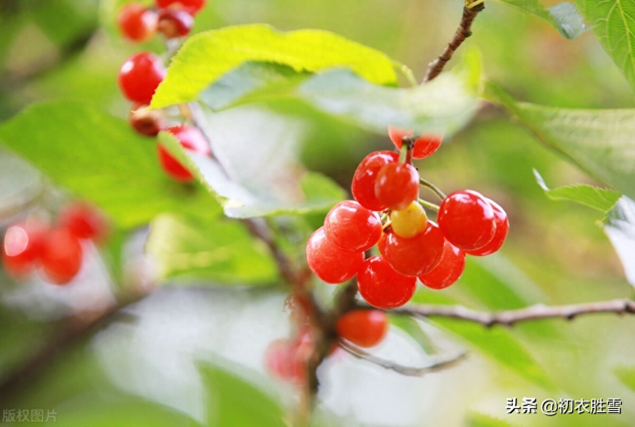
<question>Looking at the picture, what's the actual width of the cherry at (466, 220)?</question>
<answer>1.4 cm</answer>
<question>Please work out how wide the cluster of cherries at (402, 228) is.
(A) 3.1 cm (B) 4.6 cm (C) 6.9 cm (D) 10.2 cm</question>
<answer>(B)</answer>
